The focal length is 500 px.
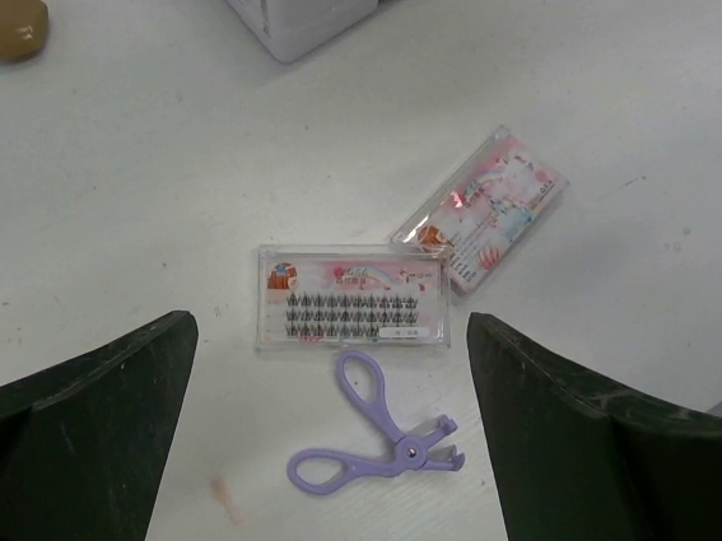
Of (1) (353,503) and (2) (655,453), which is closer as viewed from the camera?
(2) (655,453)

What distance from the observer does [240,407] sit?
295 mm

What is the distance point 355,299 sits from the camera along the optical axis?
31.1cm

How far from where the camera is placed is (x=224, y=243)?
316 mm

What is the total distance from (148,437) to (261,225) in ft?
0.713

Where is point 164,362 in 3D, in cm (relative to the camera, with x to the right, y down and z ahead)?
(-5.0, 2.3, 12.6)

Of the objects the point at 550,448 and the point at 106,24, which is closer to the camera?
the point at 550,448

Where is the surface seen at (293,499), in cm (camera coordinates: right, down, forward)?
(-3.9, 13.2, 28.8)

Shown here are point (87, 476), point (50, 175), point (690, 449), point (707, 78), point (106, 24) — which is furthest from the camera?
point (707, 78)

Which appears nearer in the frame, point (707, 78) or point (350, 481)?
point (350, 481)

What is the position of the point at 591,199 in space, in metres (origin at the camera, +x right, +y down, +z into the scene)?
(0.163, -0.050, 0.356)

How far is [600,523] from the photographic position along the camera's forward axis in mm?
73

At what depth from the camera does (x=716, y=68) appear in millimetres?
396

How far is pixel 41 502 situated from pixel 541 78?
39.4 centimetres

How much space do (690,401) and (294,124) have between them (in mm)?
321

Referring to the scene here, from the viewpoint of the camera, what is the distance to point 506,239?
32.7 centimetres

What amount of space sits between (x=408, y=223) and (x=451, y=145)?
2.77 inches

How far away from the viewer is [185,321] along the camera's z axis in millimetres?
144

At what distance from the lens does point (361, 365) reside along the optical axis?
12.11 inches

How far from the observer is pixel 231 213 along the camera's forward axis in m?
0.322

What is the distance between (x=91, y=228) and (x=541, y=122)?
31.7 cm

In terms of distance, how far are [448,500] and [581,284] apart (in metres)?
0.165

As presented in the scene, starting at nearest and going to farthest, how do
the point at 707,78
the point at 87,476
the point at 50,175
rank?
the point at 87,476 → the point at 50,175 → the point at 707,78
